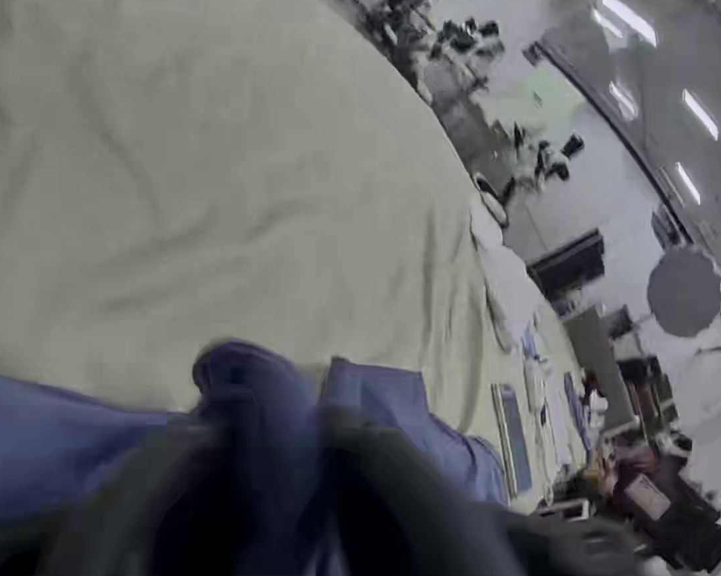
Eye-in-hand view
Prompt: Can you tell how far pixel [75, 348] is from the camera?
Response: around 4.4 in

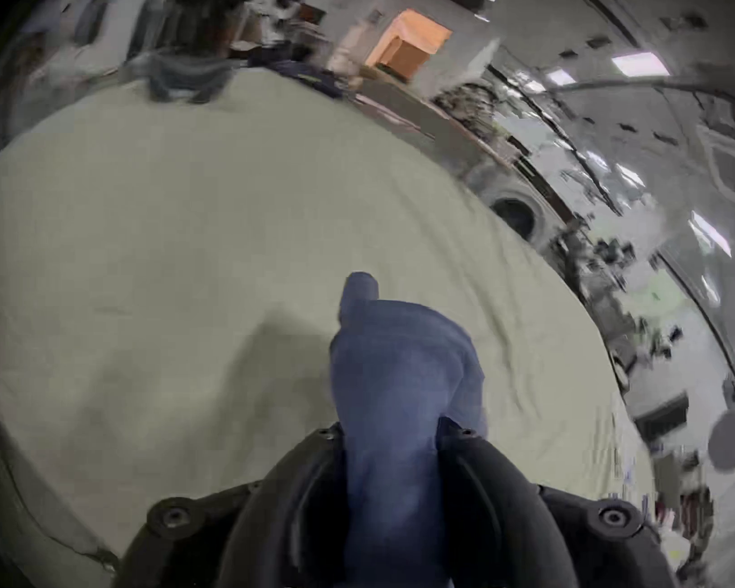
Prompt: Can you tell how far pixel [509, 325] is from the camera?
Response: around 15.1 in

